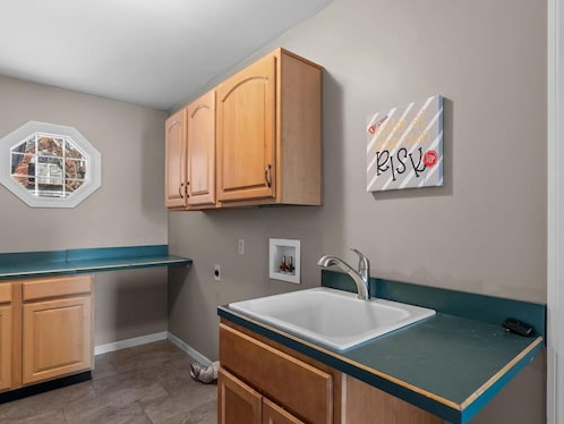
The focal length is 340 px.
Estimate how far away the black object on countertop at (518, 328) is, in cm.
108.8
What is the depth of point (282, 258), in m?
2.117
